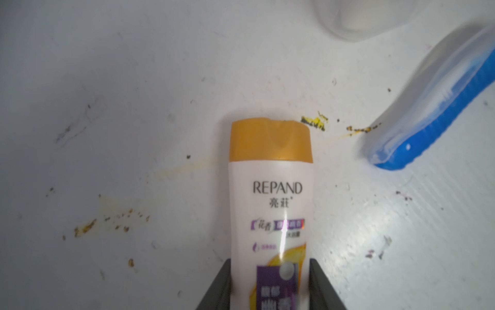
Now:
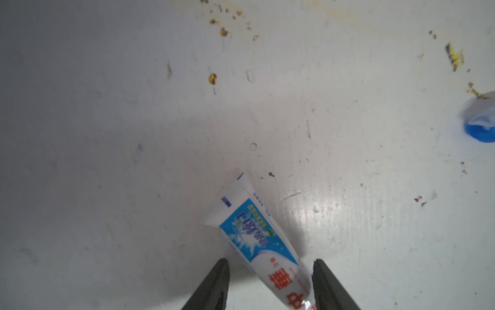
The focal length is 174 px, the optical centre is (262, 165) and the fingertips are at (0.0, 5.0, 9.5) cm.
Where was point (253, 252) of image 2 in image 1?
out of view
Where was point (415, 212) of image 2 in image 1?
[375, 268]
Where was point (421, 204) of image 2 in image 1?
[379, 257]
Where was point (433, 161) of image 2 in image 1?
[360, 211]
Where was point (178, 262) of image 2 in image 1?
out of view
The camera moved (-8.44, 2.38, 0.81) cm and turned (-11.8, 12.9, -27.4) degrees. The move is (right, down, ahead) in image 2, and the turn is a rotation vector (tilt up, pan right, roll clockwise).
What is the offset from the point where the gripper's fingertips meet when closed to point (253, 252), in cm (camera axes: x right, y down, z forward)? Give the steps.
Match in image 1: out of view, so can't triangulate
Depth by eye ~ 8.7 cm
Right of the camera ~ -0.5 cm
Down from the camera ~ 4.1 cm
From the fingertips = (right, down, depth) - fingertips = (-0.5, 4.1, 8.7) - (0.0, 5.0, 9.5) = (-0.5, -0.9, -0.8) cm
Between the fingers? maybe
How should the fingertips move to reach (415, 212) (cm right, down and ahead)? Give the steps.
Match in image 1: (375, 268)
Lens distortion: small
Without the rotation = (375, 268) rotated by (11.8, -12.9, 27.4) degrees = (278, 244)
Shift in x = 278 - 415 = -137 px
Pixels from centre = 278 - 262 = 16 px
Depth = (focal length * move right - pixels from centre * move ahead) / shift = (174 * (-8.44) - 16 * 0.81) / (-137) = (-1468.56 - 12.96) / (-137) = -1481.52 / (-137) = 10.8 cm
Right of the camera ~ 9.5 cm
Down from the camera ~ 2.6 cm
From the fingertips = (right, down, depth) - fingertips = (9.5, 2.6, 10.8) - (0.0, 5.0, 9.5) = (9.5, -2.4, 1.3) cm
Between the fingers? no
